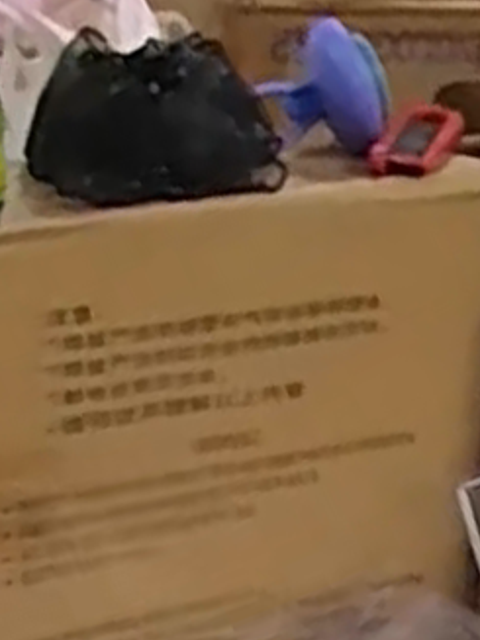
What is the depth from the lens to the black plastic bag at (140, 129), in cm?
60.3
